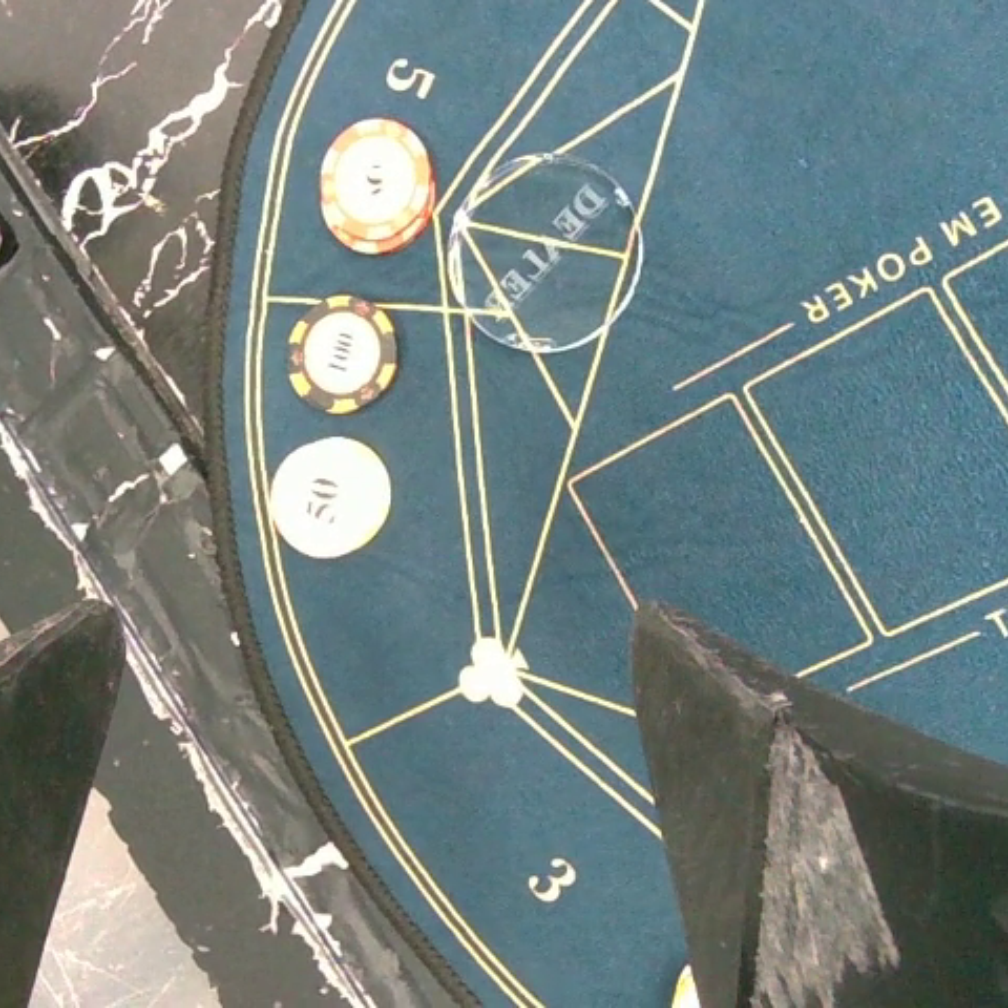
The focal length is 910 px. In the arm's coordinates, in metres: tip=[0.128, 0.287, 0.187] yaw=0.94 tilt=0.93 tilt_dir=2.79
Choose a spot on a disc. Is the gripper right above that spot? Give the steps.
Disc: pixel (345, 337)
Where the gripper would land: (556, 567)
Error right in the image: about -0.071 m
Error up in the image: about 0.080 m
Image right, in the arm's axes = (cos(yaw), sin(yaw)) = (cos(0.94), sin(0.94)) = (0.590, 0.808)
Image up, in the arm's axes = (-sin(yaw), cos(yaw)) = (-0.808, 0.590)
Move = error right * image right + error up * image up = -0.071 * (0.590, 0.808) + 0.080 * (-0.808, 0.590) = (-0.107, -0.010) m
Target = tip + move = (0.128, 0.287) + (-0.107, -0.010) = (0.021, 0.277) m
Length of the move = sqrt((-0.107)^2 + (-0.010)^2) = 0.107 m
Lined up (within 0.02 m)? 0.107 >= 0.02, so no
